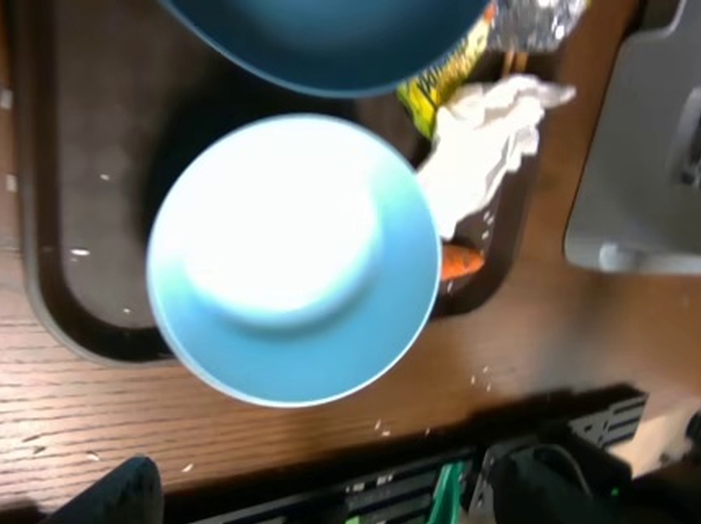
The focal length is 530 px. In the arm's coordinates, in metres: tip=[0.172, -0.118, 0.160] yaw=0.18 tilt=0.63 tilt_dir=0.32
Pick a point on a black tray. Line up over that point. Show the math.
Black tray: pixel (131, 95)
Going straight down, the gripper lands at: (93, 252)
Offset right in the image: about 0.024 m
Offset up in the image: about 0.063 m
Image right, in the arm's axes = (cos(yaw), sin(yaw)) = (cos(0.18), sin(0.18)) = (0.984, 0.179)
Image up, in the arm's axes = (-sin(yaw), cos(yaw)) = (-0.179, 0.984)
Move = offset right * image right + offset up * image up = 0.024 * (0.984, 0.179) + 0.063 * (-0.179, 0.984) = (0.012, 0.066) m
New position = tip + move = (0.172, -0.118) + (0.012, 0.066) = (0.184, -0.052) m
Length of the move = sqrt(0.012^2 + 0.066^2) = 0.067 m
Lined up before moving (within 0.02 m)? 0.067 >= 0.02, so no
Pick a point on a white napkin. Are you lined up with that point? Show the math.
White napkin: pixel (486, 133)
Going straight down, the gripper lands at: (93, 252)
Offset right in the image: about 0.215 m
Offset up in the image: about 0.043 m
Image right, in the arm's axes = (cos(yaw), sin(yaw)) = (cos(0.18), sin(0.18)) = (0.984, 0.179)
Image up, in the arm's axes = (-sin(yaw), cos(yaw)) = (-0.179, 0.984)
Move = offset right * image right + offset up * image up = 0.215 * (0.984, 0.179) + 0.043 * (-0.179, 0.984) = (0.204, 0.081) m
New position = tip + move = (0.172, -0.118) + (0.204, 0.081) = (0.376, -0.037) m
Length of the move = sqrt(0.204^2 + 0.081^2) = 0.219 m
Lined up (within 0.02 m)? 0.219 >= 0.02, so no
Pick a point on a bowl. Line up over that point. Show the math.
Bowl: pixel (294, 247)
Going straight down, the gripper lands at: (93, 252)
Offset right in the image: about 0.085 m
Offset up in the image: about -0.005 m
Image right, in the arm's axes = (cos(yaw), sin(yaw)) = (cos(0.18), sin(0.18)) = (0.984, 0.179)
Image up, in the arm's axes = (-sin(yaw), cos(yaw)) = (-0.179, 0.984)
Move = offset right * image right + offset up * image up = 0.085 * (0.984, 0.179) + (-0.005) * (-0.179, 0.984) = (0.085, 0.010) m
New position = tip + move = (0.172, -0.118) + (0.085, 0.010) = (0.257, -0.108) m
Length of the move = sqrt(0.085^2 + 0.010^2) = 0.086 m
Lined up before moving (within 0.02 m)? 0.086 >= 0.02, so no
